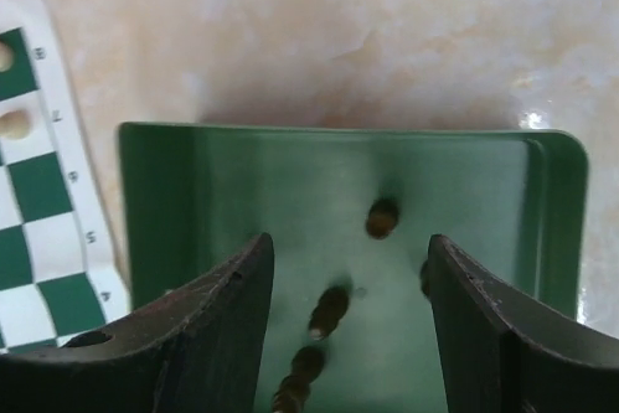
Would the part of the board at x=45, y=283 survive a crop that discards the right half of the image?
Yes.
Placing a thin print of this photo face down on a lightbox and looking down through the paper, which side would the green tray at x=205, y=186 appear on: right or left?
Right.
